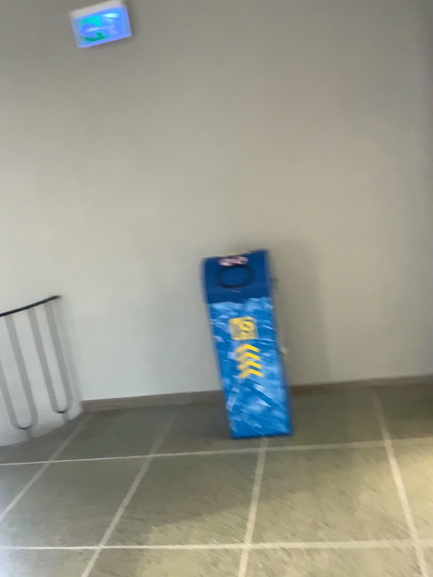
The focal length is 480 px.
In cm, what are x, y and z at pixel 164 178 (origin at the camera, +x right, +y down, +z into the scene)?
(-35, -72, 317)

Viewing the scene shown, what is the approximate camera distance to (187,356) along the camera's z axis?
11.3ft

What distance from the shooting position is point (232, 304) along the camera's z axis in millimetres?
2688

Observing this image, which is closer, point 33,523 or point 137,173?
point 33,523

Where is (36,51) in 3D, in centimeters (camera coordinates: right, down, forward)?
(-118, -153, 313)

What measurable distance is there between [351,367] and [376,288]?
566mm

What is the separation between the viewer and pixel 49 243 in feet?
11.3

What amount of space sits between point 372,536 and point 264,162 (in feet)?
6.92

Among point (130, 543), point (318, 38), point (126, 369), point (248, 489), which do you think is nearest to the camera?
point (130, 543)

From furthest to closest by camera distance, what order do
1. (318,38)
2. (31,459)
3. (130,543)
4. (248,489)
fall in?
1. (31,459)
2. (318,38)
3. (248,489)
4. (130,543)

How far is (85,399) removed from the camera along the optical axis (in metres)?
3.70

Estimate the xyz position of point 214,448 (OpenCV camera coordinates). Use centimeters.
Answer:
(-2, 95, 281)

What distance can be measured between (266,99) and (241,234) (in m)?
0.84

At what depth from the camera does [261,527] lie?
211 centimetres

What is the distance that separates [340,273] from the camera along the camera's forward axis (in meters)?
3.08

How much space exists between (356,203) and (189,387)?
172 centimetres

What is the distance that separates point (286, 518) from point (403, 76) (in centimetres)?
243

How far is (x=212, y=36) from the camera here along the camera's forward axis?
114 inches

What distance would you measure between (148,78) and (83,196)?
887mm

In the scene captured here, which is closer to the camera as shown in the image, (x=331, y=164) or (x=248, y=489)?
(x=248, y=489)

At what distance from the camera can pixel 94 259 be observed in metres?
3.40

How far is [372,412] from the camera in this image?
2908 mm

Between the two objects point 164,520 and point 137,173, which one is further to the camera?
point 137,173
